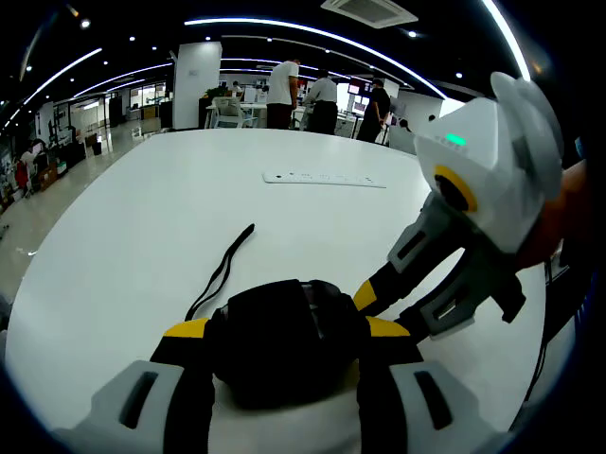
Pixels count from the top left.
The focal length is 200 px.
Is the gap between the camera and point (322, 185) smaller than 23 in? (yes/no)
Yes
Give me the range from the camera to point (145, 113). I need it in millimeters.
3668 mm
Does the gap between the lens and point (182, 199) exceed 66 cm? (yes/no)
No
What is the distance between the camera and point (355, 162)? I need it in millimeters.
580 mm
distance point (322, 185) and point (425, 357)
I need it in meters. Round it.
0.34 m
